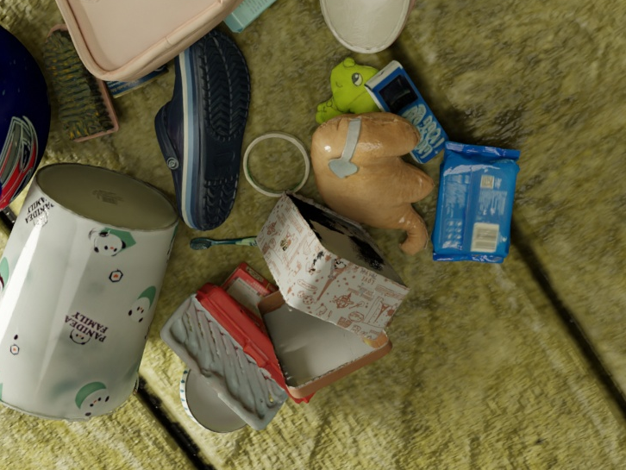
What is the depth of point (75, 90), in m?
0.95
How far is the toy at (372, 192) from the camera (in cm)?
96.0
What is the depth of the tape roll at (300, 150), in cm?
100.8
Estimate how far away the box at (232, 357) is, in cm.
102.9
